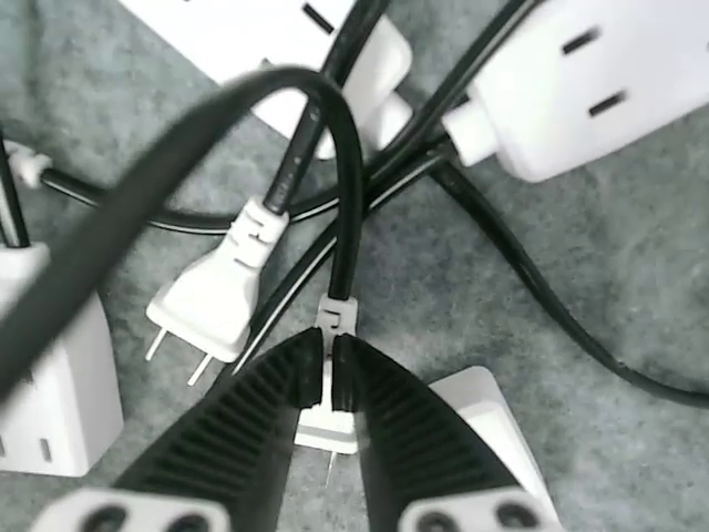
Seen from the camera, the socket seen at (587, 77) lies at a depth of 9.0 cm.
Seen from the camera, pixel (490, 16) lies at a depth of 10.5 cm.
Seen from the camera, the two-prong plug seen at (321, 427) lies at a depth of 13.0 cm.
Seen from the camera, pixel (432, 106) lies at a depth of 10.2 cm.
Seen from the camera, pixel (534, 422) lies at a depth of 13.5 cm.
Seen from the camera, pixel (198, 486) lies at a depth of 8.0 cm.
